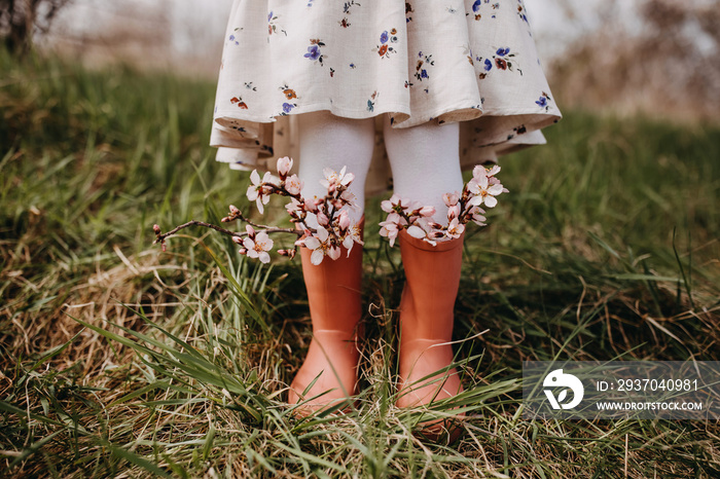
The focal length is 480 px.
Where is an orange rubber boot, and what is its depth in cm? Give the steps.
Position in the image: (428, 323)
Opposite edges: (426, 434), (430, 245)
Size in the image = √((430 - 426)² + (434 - 245)²) = 189 px
True size ≈ 24.3 cm
Depth = focal length × true size / size in the image = 480 × 24.3 / 189 = 61.7 cm
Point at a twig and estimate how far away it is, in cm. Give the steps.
Position in the image: (217, 228)
Opposite edges: (153, 230), (301, 230)
Size in the image = 301 - 153 = 148 px
True size ≈ 16.1 cm
Depth = focal length × true size / size in the image = 480 × 16.1 / 148 = 52.2 cm
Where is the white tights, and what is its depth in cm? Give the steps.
Position in the image: (403, 148)
Opposite edges: (300, 144), (459, 171)
Size in the image = √((459 - 300)² + (171 - 144)²) = 161 px
True size ≈ 19.6 cm
Depth = focal length × true size / size in the image = 480 × 19.6 / 161 = 58.4 cm
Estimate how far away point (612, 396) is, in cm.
64.4
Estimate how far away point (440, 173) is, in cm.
58.2
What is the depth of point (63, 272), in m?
0.798
